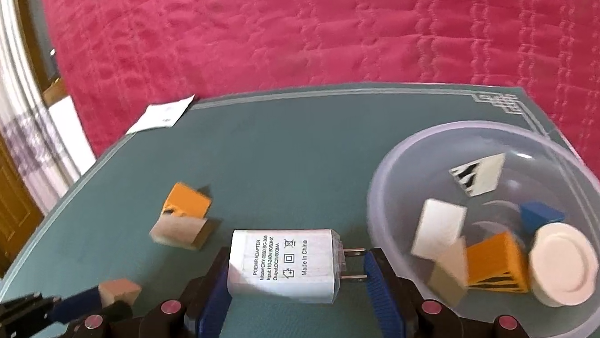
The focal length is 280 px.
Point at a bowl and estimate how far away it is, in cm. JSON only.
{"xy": [524, 181], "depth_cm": 20.0}
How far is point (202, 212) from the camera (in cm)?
25.8
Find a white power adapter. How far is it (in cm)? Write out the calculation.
Location: (295, 264)
Opposite edges: (229, 266), (345, 266)
Size in the image = 345 - 229 = 116 px
Actual size ≈ 4.6 cm
Distance from the camera = focal length * actual size / size in the image = 280 * 4.6 / 116 = 11.1 cm
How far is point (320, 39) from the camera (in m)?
0.428
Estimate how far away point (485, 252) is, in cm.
14.4
